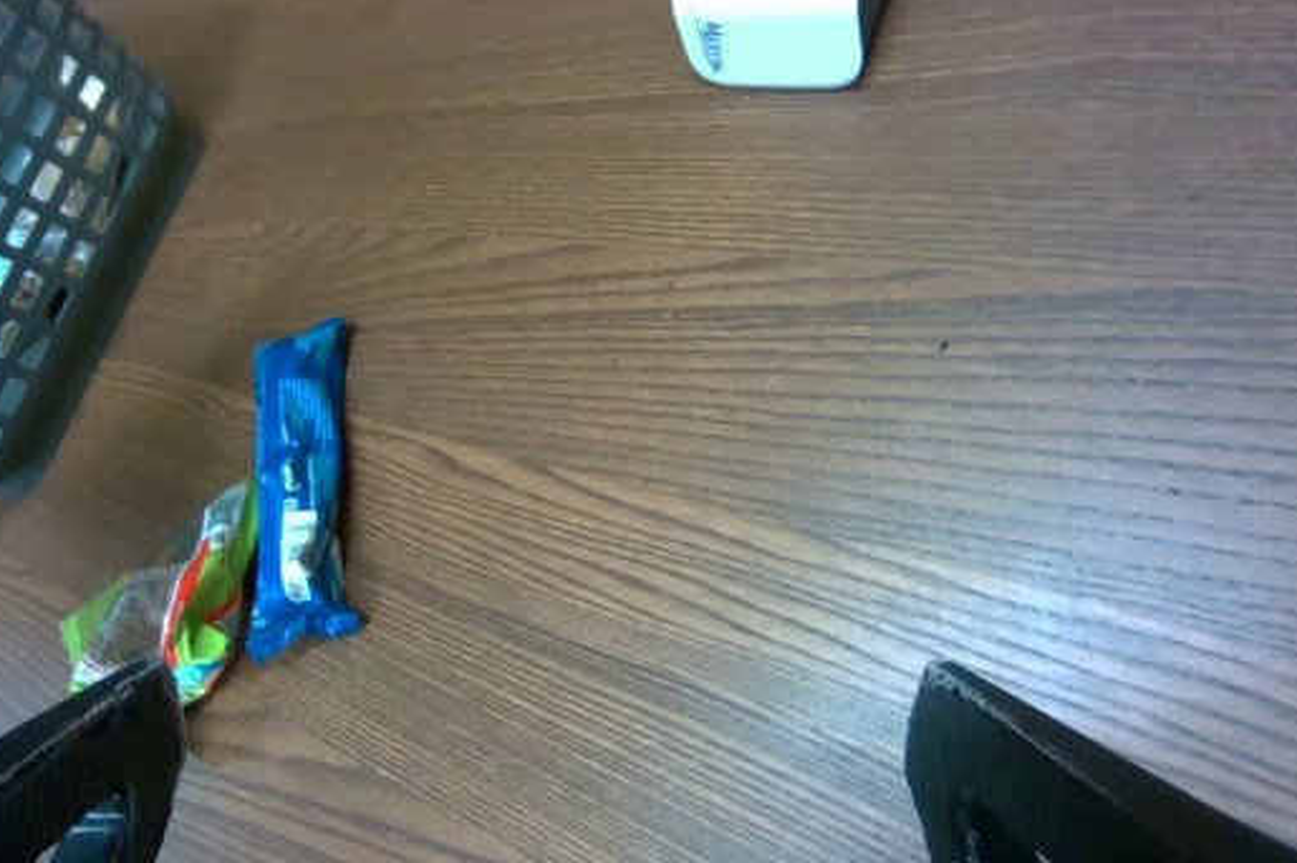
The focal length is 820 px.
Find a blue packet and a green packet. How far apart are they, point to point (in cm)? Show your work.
Blue packet: at (304, 609), depth: about 40.5 cm
Green packet: at (162, 614), depth: about 41.4 cm
Offset across the image: about 7.5 cm
Depth offset = 41.4 - 40.5 = 0.9 cm
Distance = sqrt(offset across the image^2 + depth offset^2) = sqrt(7.5^2 + 0.9^2) = 7.6 cm
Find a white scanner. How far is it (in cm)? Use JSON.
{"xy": [775, 8], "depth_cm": 36.3}
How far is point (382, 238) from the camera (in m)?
0.52
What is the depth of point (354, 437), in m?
0.47
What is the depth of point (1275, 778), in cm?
24.0
